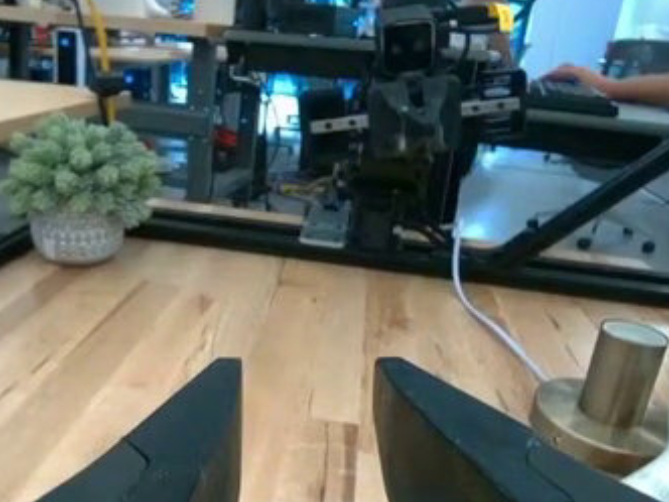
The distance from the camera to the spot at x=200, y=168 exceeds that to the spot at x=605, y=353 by 193cm.
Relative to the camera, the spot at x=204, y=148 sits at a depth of 238cm.
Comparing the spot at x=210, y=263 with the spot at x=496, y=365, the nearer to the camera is the spot at x=496, y=365.
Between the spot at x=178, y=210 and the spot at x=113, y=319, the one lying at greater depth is the spot at x=178, y=210.
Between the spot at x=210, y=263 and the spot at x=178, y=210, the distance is 15cm.
